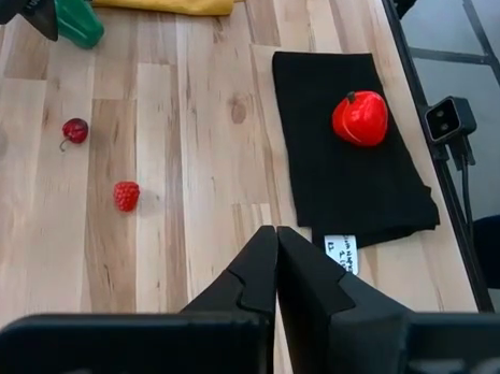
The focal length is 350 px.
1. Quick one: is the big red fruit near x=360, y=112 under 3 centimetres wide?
No
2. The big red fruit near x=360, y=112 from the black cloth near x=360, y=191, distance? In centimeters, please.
8.6 centimetres
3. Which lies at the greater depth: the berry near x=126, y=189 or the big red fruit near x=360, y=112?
The big red fruit
